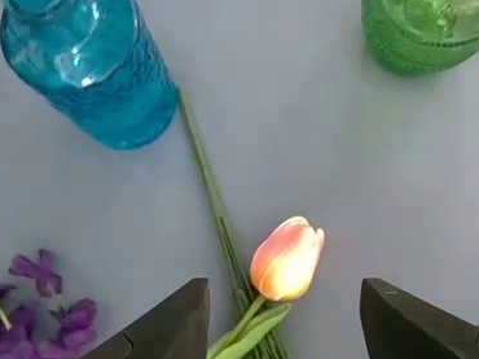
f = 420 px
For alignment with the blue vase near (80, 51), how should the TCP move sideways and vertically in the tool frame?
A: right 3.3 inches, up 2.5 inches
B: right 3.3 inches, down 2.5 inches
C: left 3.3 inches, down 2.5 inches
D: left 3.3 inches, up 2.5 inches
D
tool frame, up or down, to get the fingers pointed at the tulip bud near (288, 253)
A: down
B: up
A
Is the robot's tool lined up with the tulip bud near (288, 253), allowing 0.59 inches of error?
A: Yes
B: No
B
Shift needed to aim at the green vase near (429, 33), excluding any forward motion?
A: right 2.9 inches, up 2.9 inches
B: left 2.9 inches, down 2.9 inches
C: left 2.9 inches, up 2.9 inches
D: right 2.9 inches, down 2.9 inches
A
